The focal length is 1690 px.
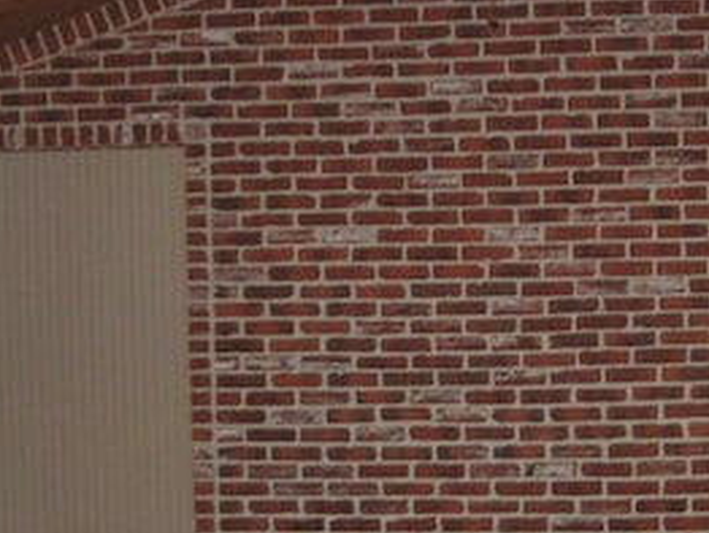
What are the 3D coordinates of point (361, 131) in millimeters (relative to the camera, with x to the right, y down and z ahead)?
(27, -493, 6192)

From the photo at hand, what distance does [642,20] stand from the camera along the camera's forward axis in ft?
19.9

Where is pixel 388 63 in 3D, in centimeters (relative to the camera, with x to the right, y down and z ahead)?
(13, -74, 618)

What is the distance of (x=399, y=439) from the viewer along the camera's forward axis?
6.16m

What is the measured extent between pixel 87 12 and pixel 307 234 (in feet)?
3.73

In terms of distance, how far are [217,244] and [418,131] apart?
2.77 feet

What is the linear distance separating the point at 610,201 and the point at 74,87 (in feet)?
6.64

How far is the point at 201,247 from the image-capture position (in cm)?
628

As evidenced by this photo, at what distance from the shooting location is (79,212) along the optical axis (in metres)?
6.97

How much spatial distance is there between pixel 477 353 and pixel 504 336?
11 cm

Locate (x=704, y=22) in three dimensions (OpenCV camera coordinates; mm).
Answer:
(1262, -879, 6029)

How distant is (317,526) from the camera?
6.21m

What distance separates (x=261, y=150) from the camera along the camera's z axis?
20.5ft

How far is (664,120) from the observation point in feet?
19.8

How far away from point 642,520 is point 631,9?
185 cm

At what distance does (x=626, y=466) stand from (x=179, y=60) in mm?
2208

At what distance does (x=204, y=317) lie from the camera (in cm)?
628

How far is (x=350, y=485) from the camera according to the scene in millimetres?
6194
